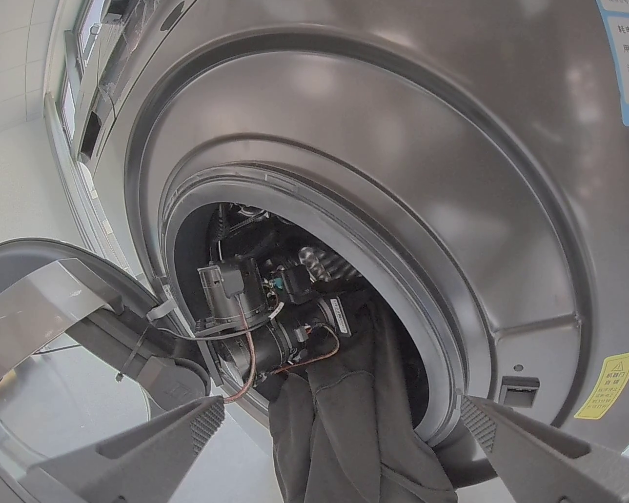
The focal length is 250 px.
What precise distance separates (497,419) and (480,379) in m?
0.064

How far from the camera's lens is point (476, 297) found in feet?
0.327

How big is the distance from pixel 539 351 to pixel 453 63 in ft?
0.417

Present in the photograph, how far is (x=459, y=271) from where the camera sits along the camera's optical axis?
0.099 m

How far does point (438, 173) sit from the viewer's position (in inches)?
3.37

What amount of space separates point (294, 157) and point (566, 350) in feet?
0.520

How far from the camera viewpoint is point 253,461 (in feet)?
1.728

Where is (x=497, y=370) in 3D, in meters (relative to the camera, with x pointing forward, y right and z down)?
(0.107, 0.098, 0.063)

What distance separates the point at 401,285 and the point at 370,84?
0.287ft

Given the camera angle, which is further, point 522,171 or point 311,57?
point 311,57

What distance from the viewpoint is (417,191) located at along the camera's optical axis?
0.310 ft

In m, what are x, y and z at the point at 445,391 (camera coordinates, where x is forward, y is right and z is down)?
(0.131, 0.081, 0.087)

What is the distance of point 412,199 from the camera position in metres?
0.098

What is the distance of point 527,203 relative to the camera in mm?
70

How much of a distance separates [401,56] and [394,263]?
0.281 ft

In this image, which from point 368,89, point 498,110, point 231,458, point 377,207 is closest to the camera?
point 498,110

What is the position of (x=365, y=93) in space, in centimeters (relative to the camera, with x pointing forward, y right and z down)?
(8.5, 1.8, -5.9)

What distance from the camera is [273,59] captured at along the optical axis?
9.6cm

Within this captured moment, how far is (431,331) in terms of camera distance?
0.118 m

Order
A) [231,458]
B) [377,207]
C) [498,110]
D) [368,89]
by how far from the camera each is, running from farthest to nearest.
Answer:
[231,458], [377,207], [368,89], [498,110]

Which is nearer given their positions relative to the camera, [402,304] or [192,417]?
[192,417]
